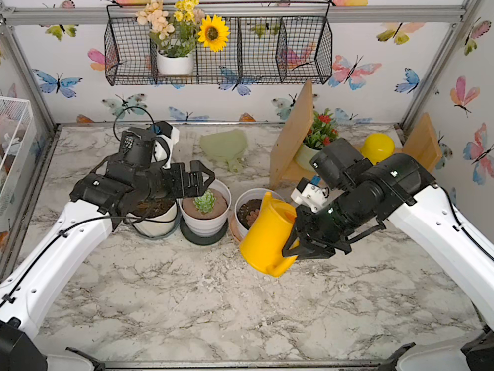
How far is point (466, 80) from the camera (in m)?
0.99
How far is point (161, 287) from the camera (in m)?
0.90
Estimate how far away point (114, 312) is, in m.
0.86
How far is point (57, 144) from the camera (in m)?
1.19
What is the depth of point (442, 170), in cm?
109.7
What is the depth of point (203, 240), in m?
0.95
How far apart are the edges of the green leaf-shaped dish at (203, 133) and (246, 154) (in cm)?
15.2
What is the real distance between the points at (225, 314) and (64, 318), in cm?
36.8
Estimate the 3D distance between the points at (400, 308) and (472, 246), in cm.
50.2
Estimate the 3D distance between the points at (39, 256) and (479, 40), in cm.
109.1
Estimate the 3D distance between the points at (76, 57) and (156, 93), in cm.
25.4
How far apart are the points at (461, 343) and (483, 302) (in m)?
0.12
